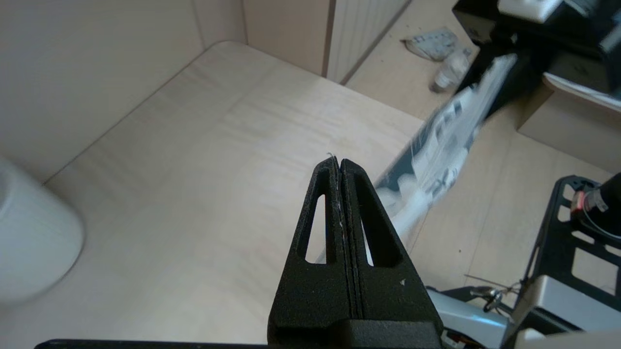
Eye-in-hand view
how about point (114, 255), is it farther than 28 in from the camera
No.
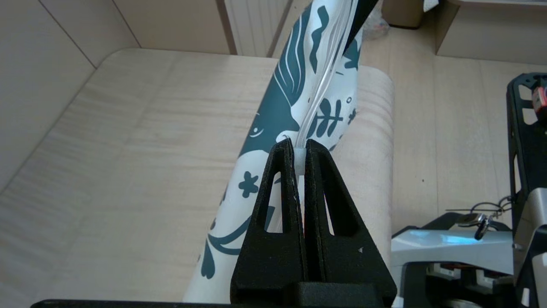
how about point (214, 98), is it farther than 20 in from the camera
No.
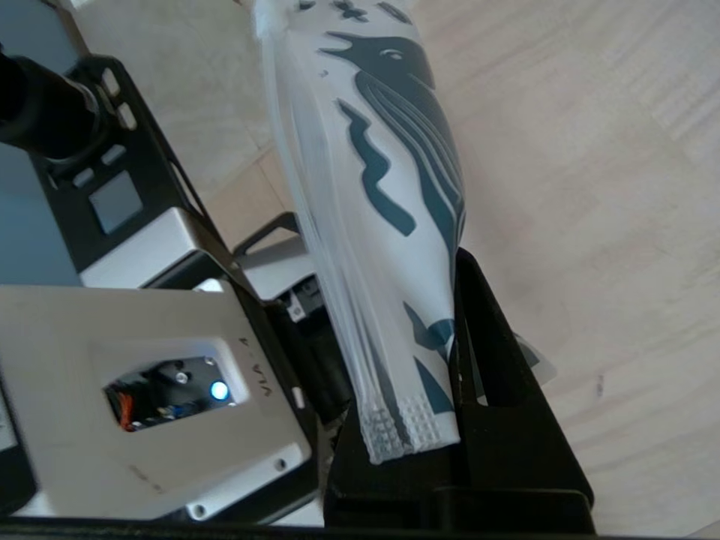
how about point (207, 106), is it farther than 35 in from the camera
Yes.
